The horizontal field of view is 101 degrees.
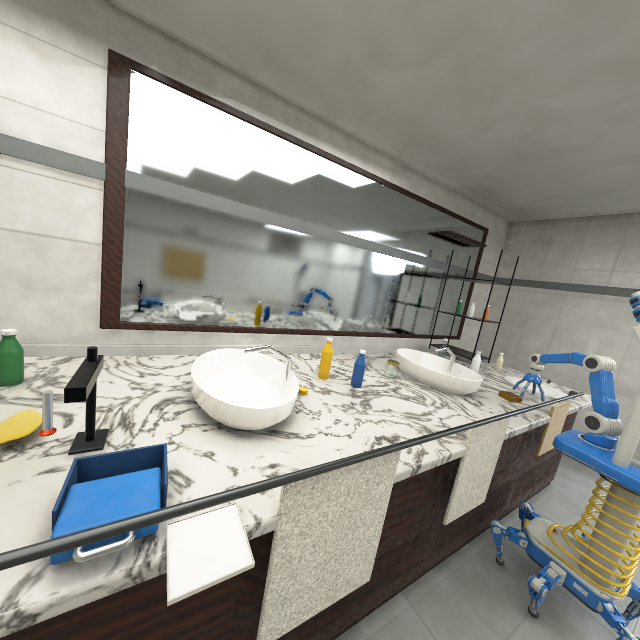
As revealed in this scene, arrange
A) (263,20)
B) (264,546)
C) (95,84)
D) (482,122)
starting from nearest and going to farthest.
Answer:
(264,546)
(263,20)
(95,84)
(482,122)

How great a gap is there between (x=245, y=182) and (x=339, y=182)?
0.79 m

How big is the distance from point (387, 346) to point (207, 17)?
2768mm

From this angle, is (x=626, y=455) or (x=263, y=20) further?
(x=263, y=20)

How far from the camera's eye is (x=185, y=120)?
1569 mm

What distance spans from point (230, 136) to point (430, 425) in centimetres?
209.7

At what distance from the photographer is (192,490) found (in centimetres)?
70.8

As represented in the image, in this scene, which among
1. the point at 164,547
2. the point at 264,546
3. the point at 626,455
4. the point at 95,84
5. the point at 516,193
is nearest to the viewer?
the point at 164,547

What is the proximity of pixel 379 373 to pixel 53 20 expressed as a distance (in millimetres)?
2585

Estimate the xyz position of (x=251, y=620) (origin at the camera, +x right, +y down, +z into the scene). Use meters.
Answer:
(-0.220, 0.965, 0.838)

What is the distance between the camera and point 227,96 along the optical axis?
165.4 cm

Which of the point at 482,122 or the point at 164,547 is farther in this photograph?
the point at 482,122

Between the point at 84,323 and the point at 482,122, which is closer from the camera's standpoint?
the point at 84,323

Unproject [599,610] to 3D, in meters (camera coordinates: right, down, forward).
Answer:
(1.324, 1.376, 1.236)

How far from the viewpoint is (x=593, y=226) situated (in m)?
2.91

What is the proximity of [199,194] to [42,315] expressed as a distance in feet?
3.68

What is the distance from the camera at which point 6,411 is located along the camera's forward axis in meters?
0.89

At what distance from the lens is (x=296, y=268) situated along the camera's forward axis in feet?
7.05

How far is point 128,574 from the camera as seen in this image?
1.680 ft

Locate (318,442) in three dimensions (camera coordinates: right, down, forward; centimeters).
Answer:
(-0.6, 47.1, 100.4)

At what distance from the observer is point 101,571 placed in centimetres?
50.2

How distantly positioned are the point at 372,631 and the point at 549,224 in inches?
166.38

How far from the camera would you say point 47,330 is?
4.837 ft
